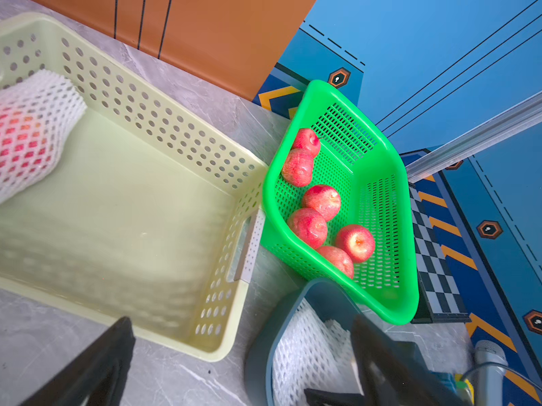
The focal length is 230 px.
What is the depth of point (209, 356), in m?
0.172
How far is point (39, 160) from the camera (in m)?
0.209
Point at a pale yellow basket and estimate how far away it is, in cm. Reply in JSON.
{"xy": [116, 240], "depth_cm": 24.9}
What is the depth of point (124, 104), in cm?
27.9
